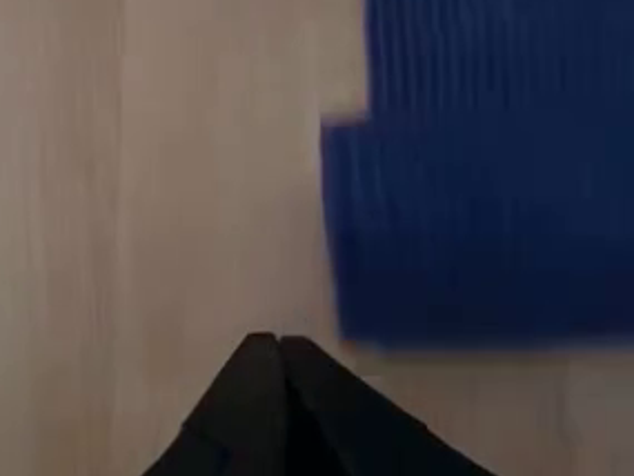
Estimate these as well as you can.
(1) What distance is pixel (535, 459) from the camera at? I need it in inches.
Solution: about 5.2 inches
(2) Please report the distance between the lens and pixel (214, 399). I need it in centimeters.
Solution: about 8.1 centimeters
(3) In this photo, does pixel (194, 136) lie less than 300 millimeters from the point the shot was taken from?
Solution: yes
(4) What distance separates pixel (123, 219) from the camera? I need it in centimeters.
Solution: about 14.0 centimeters
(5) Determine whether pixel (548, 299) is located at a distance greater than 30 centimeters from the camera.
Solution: no
